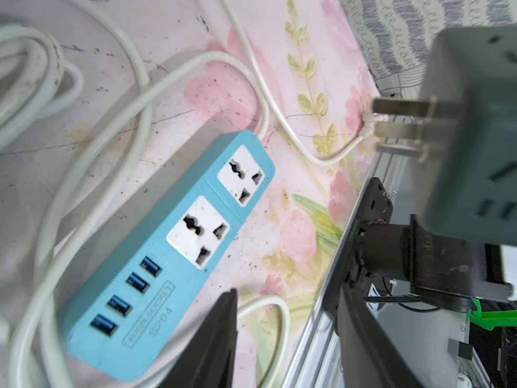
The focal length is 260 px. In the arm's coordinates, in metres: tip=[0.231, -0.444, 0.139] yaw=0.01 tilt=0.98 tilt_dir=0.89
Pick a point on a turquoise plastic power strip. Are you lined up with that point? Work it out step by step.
Turquoise plastic power strip: at (120, 317)
Where the gripper would land if lowered straight down: (183, 271)
Error right in the image ~ -0.032 m
Error up in the image ~ -0.018 m
Image right, in the arm's axes = (cos(yaw), sin(yaw)) = (cos(0.01), sin(0.01)) = (1.000, 0.010)
Image up, in the arm's axes = (-sin(yaw), cos(yaw)) = (-0.010, 1.000)
Move = error right * image right + error up * image up = -0.032 * (1.000, 0.010) + (-0.018) * (-0.010, 1.000) = (-0.032, -0.018) m
Goal = tip + move = (0.231, -0.444) + (-0.032, -0.018) = (0.199, -0.462) m
Distance to move = sqrt((-0.032)**2 + (-0.018)**2) = 0.037 m
Lined up (within 0.02 m)? 0.037 >= 0.02, so no
